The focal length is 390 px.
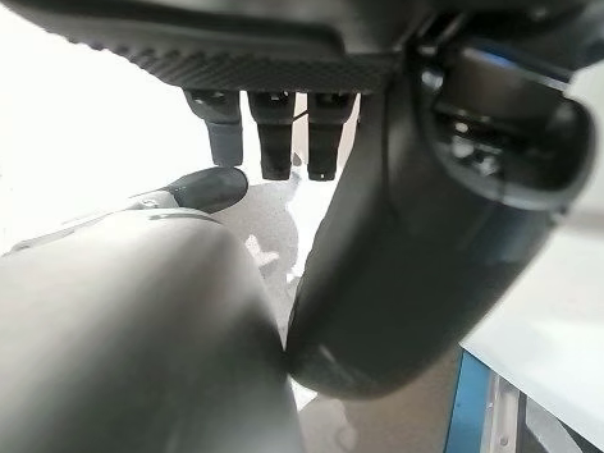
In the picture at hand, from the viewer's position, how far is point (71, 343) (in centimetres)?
9.5

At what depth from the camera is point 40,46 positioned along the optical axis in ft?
2.050

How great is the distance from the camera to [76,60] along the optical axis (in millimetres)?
649

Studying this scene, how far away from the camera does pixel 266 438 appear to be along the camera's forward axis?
9.6 centimetres

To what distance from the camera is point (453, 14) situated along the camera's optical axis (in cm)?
4.9

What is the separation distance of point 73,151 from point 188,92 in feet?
2.257

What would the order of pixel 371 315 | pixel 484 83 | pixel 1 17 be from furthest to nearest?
pixel 1 17
pixel 371 315
pixel 484 83

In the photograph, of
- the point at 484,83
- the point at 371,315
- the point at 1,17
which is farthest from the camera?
the point at 1,17

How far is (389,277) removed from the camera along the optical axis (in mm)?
66

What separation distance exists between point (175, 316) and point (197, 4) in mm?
79

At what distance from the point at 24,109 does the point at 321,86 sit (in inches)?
28.91

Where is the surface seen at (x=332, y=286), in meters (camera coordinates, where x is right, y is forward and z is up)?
(0.006, 0.075, -0.011)

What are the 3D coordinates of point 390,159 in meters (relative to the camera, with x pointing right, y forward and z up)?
(0.013, 0.057, 0.010)

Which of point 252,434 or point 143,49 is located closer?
point 143,49

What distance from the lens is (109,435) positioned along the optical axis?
3.10 inches

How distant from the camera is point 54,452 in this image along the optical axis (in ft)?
0.244

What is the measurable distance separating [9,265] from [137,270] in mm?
42

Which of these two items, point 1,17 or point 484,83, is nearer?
point 484,83

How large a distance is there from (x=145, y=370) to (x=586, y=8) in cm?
10.4

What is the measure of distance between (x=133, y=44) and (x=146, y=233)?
0.092 metres

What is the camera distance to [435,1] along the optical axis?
48mm

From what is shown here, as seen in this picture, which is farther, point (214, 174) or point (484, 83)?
point (214, 174)

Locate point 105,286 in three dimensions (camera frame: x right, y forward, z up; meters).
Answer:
(-0.055, 0.113, -0.017)
